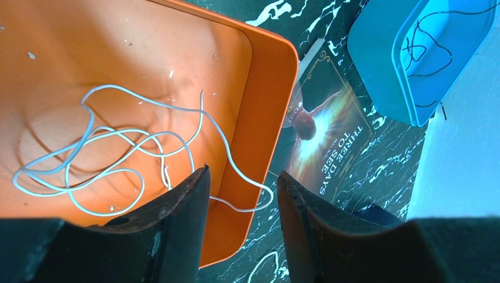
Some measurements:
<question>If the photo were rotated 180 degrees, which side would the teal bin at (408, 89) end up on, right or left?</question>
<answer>left</answer>
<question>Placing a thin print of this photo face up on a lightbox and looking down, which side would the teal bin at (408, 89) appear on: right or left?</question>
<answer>right</answer>
